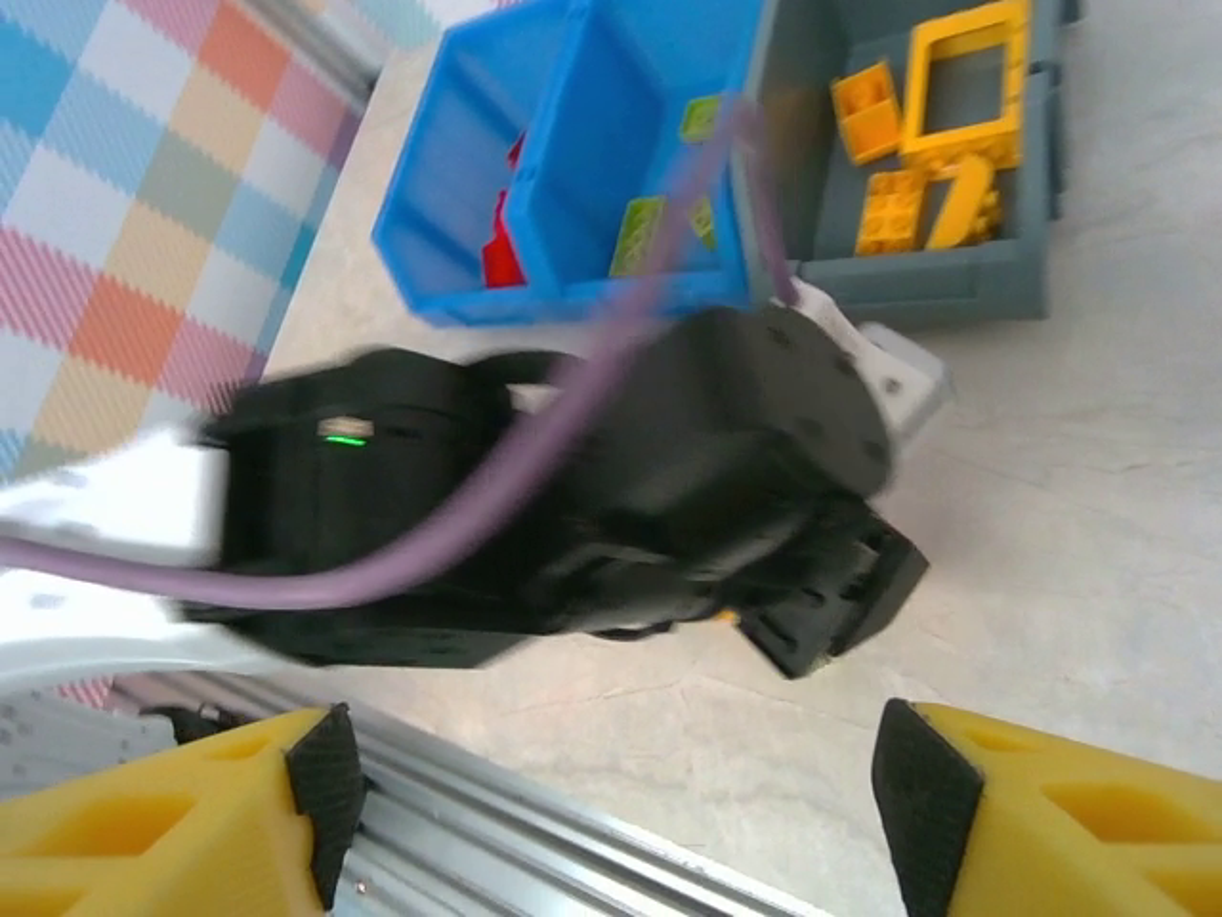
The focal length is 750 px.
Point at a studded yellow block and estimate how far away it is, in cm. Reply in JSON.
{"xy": [888, 230], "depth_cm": 44.3}
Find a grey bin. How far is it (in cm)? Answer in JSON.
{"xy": [812, 42], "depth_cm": 46.8}
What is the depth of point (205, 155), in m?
0.821
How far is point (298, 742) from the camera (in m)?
0.079
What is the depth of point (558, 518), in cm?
20.1
